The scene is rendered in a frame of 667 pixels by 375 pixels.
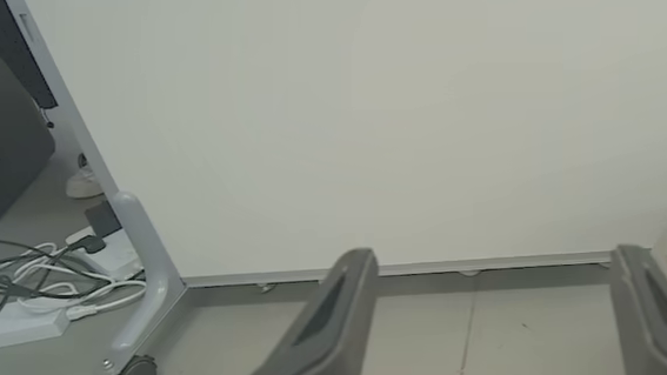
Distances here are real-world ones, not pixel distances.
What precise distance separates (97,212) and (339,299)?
4.401 ft

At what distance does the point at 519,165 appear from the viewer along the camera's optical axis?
763 mm

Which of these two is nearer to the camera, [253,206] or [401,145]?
[401,145]

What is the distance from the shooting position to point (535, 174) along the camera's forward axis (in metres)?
0.76

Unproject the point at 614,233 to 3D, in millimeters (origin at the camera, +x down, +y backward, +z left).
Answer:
(66, -771, -404)

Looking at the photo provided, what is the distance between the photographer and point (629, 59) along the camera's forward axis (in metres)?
0.65

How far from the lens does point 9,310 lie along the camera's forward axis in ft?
3.93

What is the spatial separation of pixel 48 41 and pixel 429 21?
0.50m

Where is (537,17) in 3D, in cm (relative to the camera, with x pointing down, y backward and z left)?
(-20.6, -66.2, -23.9)

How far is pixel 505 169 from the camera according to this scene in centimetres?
77.3

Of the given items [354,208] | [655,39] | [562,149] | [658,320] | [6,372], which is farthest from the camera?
[6,372]

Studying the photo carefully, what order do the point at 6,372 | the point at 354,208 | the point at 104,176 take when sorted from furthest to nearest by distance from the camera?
the point at 6,372, the point at 104,176, the point at 354,208

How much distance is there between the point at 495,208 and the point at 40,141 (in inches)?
62.16

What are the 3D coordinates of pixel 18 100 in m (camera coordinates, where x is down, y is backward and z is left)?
(-0.241, -1.892, 0.858)

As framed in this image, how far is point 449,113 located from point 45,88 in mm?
1154

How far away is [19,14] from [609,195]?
80.7 cm

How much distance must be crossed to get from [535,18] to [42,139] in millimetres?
1700

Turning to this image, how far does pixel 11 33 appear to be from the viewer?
1517mm

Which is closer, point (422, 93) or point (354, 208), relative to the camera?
point (422, 93)

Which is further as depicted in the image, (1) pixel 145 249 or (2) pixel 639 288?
(1) pixel 145 249

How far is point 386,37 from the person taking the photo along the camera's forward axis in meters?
0.73

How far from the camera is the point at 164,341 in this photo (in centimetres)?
102.9

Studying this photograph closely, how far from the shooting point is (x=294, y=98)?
806mm
